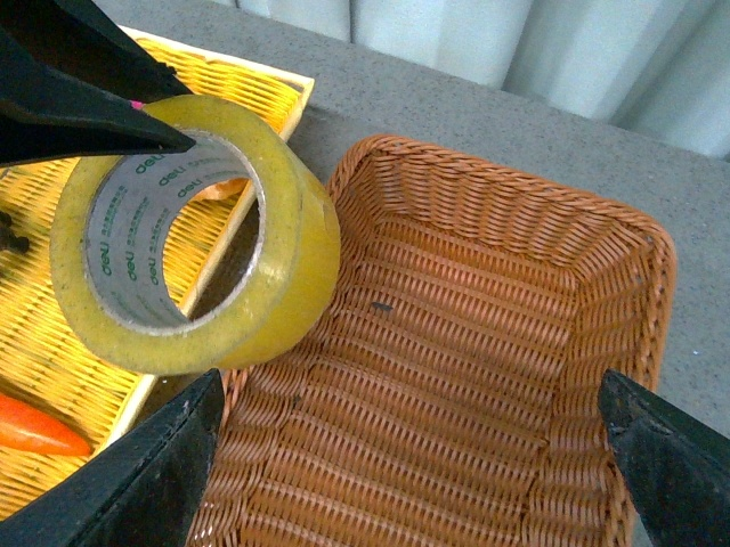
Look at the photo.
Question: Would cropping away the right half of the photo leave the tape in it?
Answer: yes

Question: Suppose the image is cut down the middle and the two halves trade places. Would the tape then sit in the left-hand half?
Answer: no

